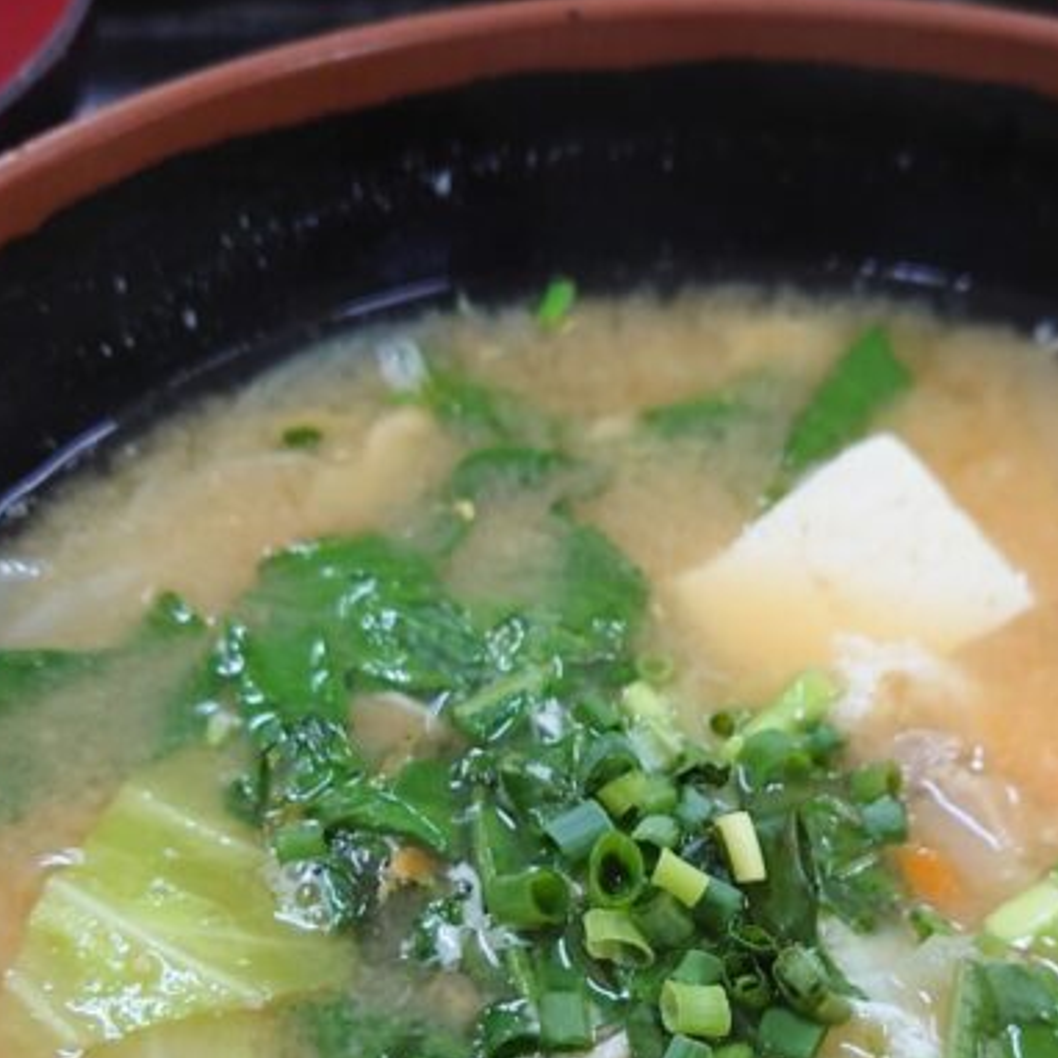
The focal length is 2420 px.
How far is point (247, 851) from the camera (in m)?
0.22
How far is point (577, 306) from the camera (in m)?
0.27
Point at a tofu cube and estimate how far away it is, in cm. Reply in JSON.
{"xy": [854, 569], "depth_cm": 24.5}
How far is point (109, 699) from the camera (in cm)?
23.4
